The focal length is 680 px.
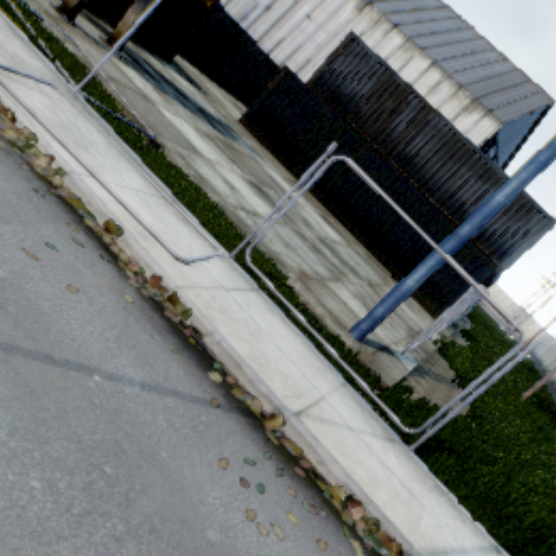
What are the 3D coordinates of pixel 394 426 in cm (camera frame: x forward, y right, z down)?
(1001, 167, 222)

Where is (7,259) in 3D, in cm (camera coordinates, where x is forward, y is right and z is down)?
(546, -222, -13)

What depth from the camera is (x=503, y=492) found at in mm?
11085

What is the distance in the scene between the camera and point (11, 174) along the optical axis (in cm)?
697

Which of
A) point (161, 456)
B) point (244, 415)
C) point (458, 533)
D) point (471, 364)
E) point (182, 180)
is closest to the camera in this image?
point (161, 456)

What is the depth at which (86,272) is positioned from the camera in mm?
6460

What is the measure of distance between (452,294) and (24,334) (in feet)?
81.7

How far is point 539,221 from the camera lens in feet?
97.5

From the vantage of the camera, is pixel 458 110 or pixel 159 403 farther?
pixel 458 110

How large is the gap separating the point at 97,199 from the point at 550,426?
25.9 metres

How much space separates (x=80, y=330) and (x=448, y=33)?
62.4 m

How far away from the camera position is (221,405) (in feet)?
21.0

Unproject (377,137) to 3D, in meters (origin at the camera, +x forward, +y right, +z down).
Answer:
(31.76, 4.24, -5.98)

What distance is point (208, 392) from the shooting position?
6417 mm

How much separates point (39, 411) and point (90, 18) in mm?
18060

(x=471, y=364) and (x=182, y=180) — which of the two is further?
(x=471, y=364)

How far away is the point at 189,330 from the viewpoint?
7.23 meters

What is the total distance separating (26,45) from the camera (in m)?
11.1

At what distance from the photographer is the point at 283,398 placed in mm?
7222

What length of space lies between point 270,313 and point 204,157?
7261 mm

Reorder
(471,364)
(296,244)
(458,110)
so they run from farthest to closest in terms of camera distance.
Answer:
(458,110)
(471,364)
(296,244)

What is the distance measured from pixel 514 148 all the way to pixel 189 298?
228 feet

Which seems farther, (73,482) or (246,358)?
(246,358)
